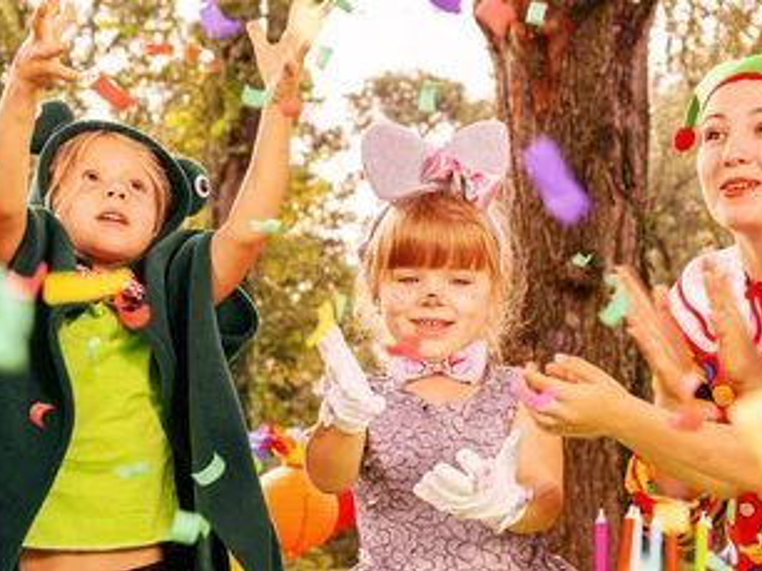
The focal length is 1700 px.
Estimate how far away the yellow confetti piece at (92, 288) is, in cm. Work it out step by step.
Edge pixels: (41, 289), (131, 284)
Real size ≈ 18.1 cm
Size in the image = √((131 - 41)² + (289 - 284)²) = 90 px
Depth = focal length · real size / size in the image = 1700 · 18.1 / 90 = 341.9 cm
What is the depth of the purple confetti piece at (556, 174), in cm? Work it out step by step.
Edge pixels: (529, 142), (578, 223)
Real size ≈ 32.9 cm
Size in the image = √((578 - 529)² + (223 - 142)²) = 95 px
Depth = focal length · real size / size in the image = 1700 · 32.9 / 95 = 588.7 cm
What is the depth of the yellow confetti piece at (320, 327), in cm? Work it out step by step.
Edge pixels: (330, 300), (313, 347)
Real size ≈ 8.9 cm
Size in the image = √((330 - 313)² + (347 - 300)²) = 50 px
Depth = focal length · real size / size in the image = 1700 · 8.9 / 50 = 302.6 cm
